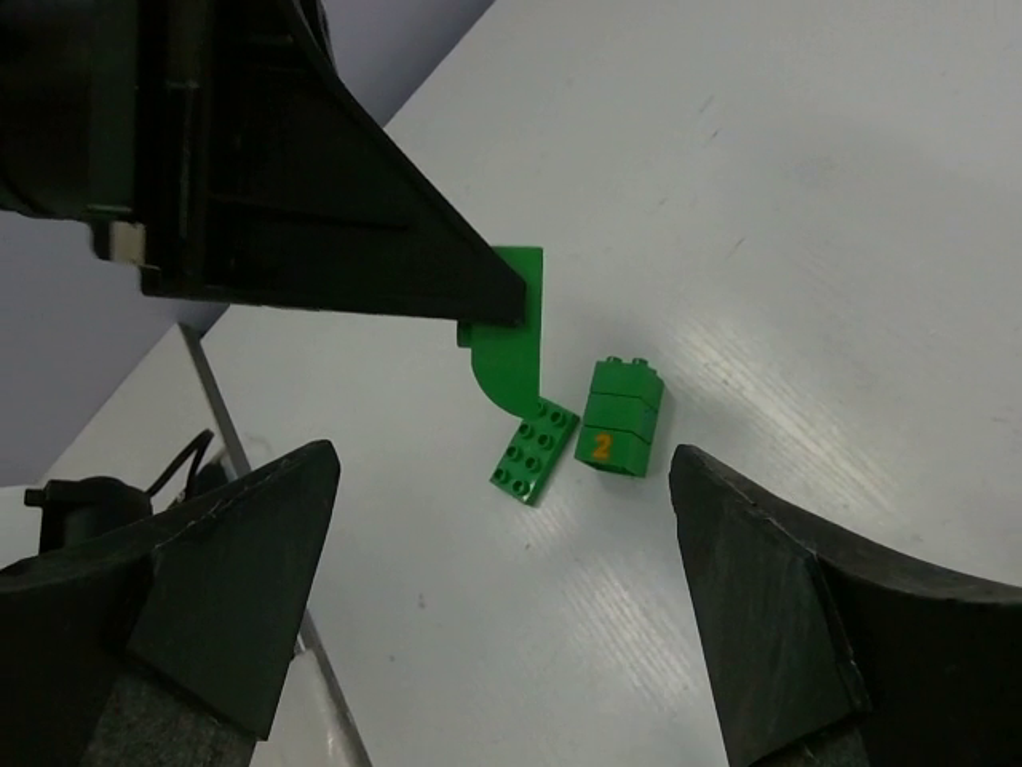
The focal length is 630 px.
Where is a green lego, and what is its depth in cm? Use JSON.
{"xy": [534, 451], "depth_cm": 38.8}
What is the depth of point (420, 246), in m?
0.161
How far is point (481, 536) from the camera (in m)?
0.398
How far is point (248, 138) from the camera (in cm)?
15.0
